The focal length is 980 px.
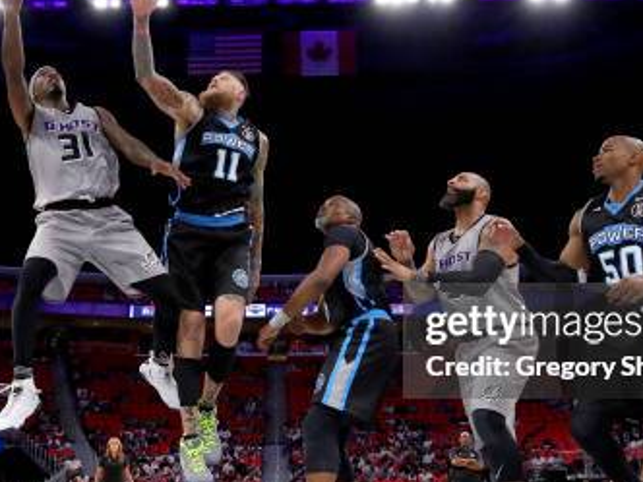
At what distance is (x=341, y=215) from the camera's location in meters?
5.47

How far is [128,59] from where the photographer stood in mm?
27419

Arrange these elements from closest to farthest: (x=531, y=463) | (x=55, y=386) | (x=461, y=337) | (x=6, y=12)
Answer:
1. (x=6, y=12)
2. (x=461, y=337)
3. (x=531, y=463)
4. (x=55, y=386)

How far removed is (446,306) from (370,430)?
76.7 ft

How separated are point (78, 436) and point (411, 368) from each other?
11.0 m

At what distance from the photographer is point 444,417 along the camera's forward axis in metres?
30.6

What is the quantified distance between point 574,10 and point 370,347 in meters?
21.8

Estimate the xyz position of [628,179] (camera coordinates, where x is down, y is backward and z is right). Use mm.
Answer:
(-337, -5361, 1662)

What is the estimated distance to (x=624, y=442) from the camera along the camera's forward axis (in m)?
24.8

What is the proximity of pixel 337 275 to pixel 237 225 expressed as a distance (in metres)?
0.67

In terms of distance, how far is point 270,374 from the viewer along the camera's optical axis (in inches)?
1315

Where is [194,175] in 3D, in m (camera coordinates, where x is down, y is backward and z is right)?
(-0.37, -5.51, -0.71)

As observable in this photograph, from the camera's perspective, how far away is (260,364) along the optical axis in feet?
111

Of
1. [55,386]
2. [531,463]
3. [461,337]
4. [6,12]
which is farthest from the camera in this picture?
[55,386]

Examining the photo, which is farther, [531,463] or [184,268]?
[531,463]

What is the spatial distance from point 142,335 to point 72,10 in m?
14.9

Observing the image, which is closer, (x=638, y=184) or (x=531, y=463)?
(x=638, y=184)

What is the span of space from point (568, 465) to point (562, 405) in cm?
652

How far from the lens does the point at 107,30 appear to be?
25.8 m

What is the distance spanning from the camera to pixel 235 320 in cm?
541

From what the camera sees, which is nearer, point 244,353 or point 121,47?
point 121,47

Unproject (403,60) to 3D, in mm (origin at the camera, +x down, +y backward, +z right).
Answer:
(-5120, -27823, 2335)

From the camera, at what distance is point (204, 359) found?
5639 mm
